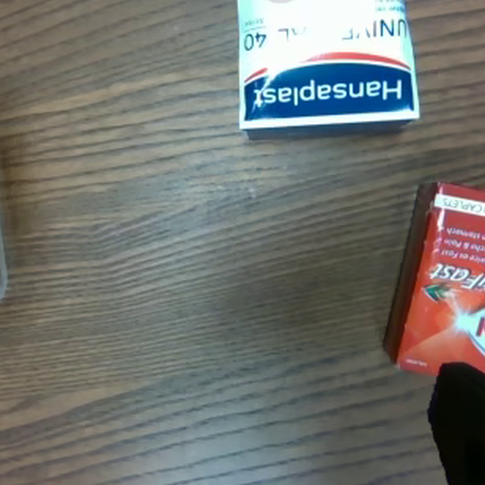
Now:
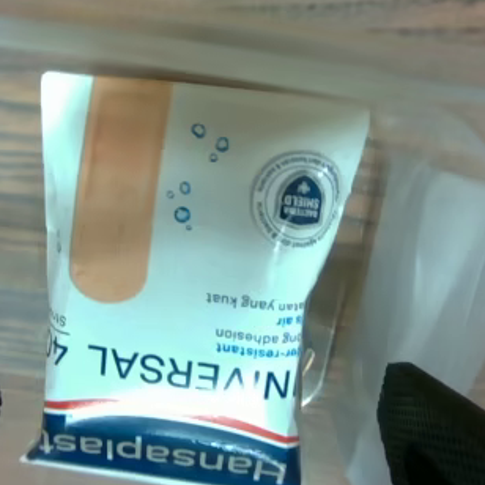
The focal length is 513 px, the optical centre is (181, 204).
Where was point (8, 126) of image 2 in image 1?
out of view
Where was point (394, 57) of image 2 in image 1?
out of view
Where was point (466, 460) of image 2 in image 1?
on the gripper
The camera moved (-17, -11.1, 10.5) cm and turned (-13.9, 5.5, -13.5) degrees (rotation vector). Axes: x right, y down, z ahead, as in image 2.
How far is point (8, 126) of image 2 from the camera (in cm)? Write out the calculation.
Same point in image 1: out of view, so can't triangulate
Depth by eye ≈ 16.7 cm
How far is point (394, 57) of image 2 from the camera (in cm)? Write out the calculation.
Same point in image 1: out of view, so can't triangulate
Depth by eye ≈ 14.9 cm
